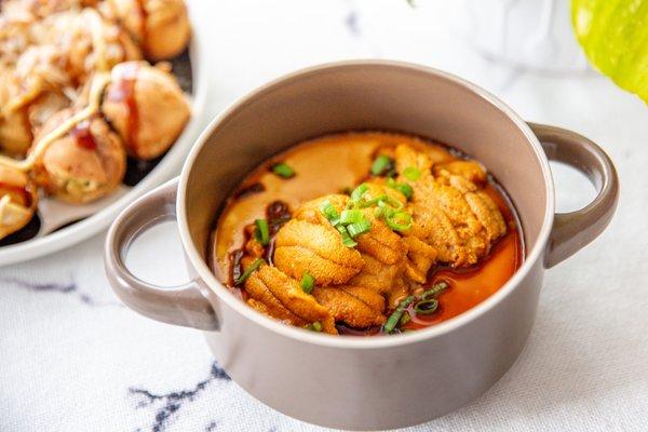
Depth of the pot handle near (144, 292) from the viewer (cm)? 37.0
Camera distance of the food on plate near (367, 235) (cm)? 38.6
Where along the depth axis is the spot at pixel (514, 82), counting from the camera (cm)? 49.3
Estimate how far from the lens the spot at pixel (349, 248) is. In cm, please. 38.4
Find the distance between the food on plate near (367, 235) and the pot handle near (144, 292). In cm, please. 6.9
